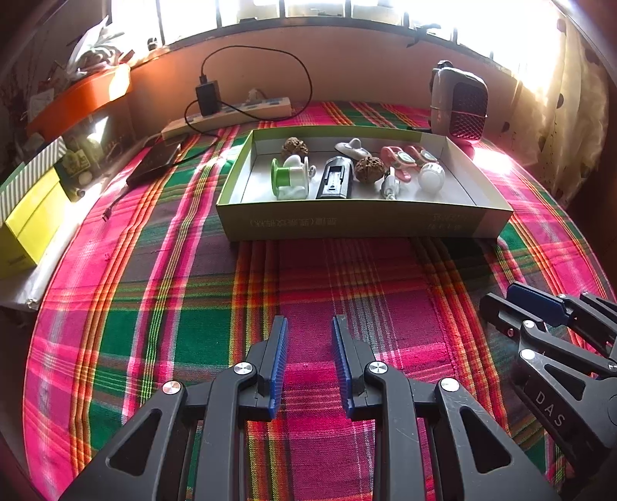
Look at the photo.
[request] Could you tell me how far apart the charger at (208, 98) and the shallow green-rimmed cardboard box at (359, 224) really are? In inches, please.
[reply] 15.5 inches
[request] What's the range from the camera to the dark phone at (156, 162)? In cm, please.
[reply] 26.8 centimetres
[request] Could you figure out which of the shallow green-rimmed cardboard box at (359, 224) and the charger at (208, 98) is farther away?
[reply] the charger
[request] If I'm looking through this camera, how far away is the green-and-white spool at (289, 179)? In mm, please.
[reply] 189 millimetres
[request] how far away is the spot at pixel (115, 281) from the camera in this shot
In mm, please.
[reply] 156 millimetres
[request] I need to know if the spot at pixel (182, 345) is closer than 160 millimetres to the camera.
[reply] yes
